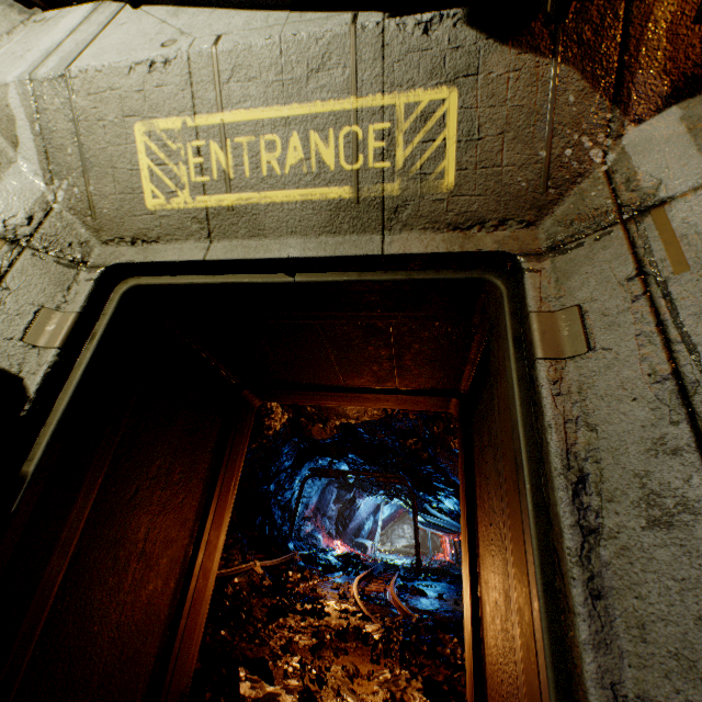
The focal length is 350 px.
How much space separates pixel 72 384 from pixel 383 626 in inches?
212

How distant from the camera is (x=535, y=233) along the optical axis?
57.0 inches

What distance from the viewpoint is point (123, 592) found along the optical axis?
1.94 meters

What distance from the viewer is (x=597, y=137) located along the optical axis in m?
1.34

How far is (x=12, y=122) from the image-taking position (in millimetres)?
1770

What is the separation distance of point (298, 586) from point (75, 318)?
8.04 metres

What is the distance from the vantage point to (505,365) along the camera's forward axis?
1413 millimetres

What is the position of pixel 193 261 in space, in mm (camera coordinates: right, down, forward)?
(-762, -433, 1699)

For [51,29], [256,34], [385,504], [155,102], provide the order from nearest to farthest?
1. [256,34]
2. [155,102]
3. [51,29]
4. [385,504]

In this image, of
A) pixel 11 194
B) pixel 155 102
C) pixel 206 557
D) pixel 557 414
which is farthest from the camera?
pixel 206 557

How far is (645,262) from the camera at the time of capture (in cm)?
111

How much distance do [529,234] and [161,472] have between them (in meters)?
2.42

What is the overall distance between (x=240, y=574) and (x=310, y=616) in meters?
3.44

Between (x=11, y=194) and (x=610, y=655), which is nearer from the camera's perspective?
(x=610, y=655)

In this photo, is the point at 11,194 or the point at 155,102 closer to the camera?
the point at 155,102

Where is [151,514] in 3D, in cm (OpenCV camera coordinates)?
(-121, 100, 214)

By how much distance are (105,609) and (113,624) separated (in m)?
0.13

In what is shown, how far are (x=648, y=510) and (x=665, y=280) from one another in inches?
26.1

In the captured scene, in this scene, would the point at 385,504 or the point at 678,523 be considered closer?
the point at 678,523

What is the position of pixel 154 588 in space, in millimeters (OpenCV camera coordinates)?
(-1215, 1465, 2166)

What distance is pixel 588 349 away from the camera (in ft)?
3.71

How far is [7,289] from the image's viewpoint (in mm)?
1588

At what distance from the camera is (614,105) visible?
1309 mm
